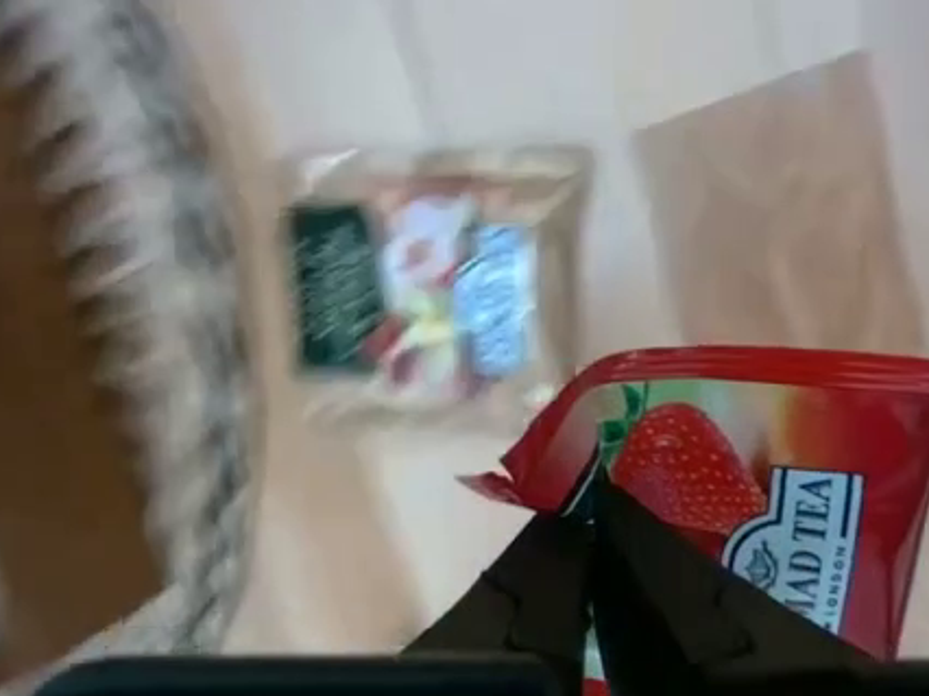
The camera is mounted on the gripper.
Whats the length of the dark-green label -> approximately 1.6 inches
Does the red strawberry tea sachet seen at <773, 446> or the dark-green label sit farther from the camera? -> the dark-green label
